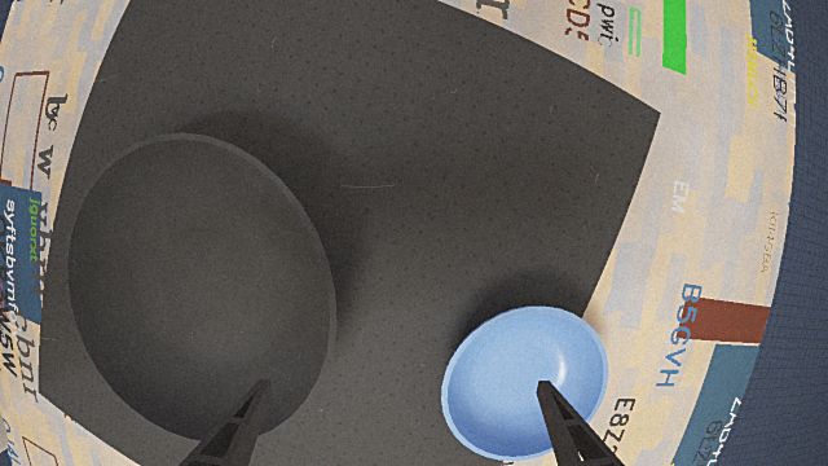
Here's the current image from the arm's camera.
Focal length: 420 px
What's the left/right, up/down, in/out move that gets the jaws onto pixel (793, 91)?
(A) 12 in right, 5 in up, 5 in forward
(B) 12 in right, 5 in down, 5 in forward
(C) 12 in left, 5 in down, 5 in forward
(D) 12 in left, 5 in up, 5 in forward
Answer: A
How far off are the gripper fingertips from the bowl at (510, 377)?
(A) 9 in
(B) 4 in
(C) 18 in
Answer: B
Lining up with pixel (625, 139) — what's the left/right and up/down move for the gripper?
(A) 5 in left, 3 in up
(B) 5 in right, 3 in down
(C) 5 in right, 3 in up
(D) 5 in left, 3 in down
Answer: C
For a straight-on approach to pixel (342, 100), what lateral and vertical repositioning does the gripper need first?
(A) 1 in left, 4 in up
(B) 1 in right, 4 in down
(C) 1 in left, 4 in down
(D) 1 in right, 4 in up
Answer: A
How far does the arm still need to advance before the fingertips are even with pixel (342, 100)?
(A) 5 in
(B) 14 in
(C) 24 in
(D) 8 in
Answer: A
